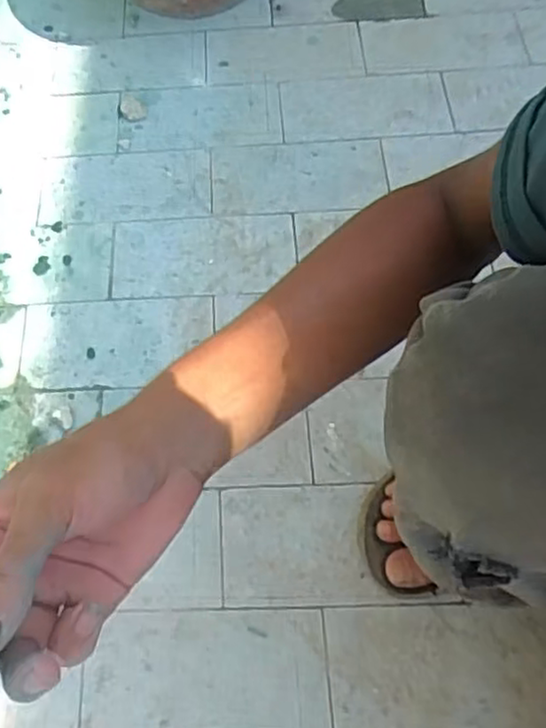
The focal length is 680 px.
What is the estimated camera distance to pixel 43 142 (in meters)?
0.789

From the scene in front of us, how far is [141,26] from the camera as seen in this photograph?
869 millimetres

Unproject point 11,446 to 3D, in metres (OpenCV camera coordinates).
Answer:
(-0.255, 0.079, 0.652)

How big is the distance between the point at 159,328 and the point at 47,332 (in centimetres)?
11.8

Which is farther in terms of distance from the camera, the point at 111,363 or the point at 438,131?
the point at 438,131

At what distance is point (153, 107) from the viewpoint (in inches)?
32.05

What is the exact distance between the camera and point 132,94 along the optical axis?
82.0 centimetres

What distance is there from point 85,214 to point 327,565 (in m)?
0.450

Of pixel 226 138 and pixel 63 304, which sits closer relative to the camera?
pixel 63 304

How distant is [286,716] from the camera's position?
0.580 m

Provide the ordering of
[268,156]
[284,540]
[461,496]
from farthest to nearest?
[268,156] → [284,540] → [461,496]

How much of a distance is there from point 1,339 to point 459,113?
597 millimetres

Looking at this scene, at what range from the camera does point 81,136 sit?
796 mm

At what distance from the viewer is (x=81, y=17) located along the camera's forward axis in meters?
0.865

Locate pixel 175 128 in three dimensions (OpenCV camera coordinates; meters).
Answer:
(-0.118, -0.286, 0.797)

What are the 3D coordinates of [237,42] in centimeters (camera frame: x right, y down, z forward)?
(-4.6, -42.1, 85.6)

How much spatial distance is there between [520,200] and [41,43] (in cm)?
77.3

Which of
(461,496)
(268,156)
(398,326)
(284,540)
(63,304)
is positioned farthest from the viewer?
(268,156)

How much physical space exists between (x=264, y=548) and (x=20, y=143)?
548 mm

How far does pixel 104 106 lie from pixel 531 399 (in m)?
0.726

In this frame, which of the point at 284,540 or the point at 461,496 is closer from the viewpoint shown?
the point at 461,496

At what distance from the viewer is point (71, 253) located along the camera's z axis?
0.738 metres

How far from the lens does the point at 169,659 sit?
1.941 feet
